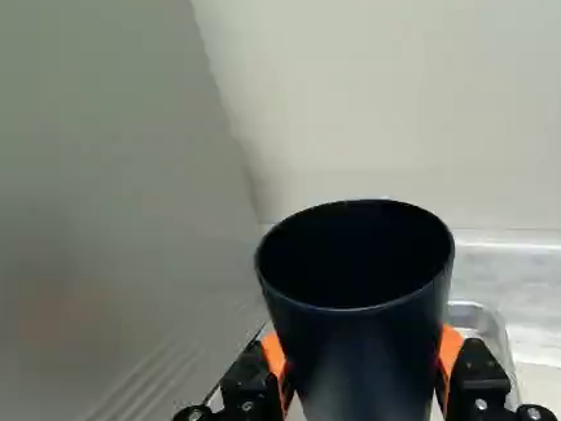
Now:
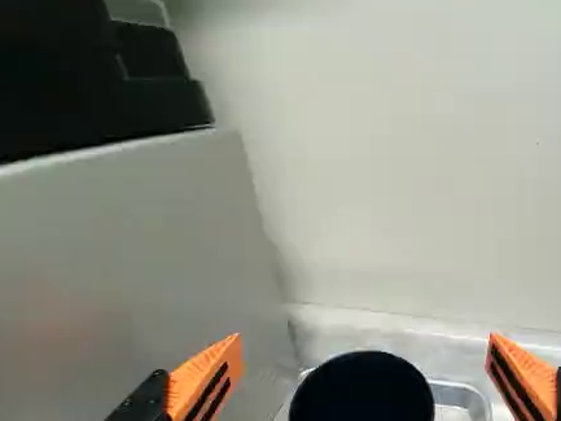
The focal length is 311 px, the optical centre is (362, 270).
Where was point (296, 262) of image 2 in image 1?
[271, 171]
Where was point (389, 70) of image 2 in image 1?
out of view
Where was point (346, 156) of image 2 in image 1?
[323, 9]
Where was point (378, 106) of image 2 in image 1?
out of view
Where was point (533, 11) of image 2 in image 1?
out of view
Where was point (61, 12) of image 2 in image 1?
out of view
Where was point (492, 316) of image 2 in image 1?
[505, 219]
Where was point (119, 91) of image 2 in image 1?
out of view
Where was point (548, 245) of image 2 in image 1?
out of view
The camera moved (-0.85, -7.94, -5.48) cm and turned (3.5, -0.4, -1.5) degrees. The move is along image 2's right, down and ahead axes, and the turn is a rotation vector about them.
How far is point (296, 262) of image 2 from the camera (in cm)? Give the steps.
Match in image 1: (271, 171)
Lens distortion: small
Corrected for the turn = (271, 171) rotated by (-3.5, 0.4, 1.5) degrees = (277, 189)
Disparity in y = 189 - 262 = -73 px
Pixels from centre = 189 - 270 = -81 px
Depth = (focal length * move down - pixels from centre * move ahead) / disparity = (311 * (-7.94) - (-81) * (-5.48)) / (-73) = (-2469.34 - 443.88) / (-73) = -2913.22 / (-73) = 39.9 cm
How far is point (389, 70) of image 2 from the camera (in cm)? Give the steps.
Match in image 1: out of view, so can't triangulate
Depth ~ 27.0 cm
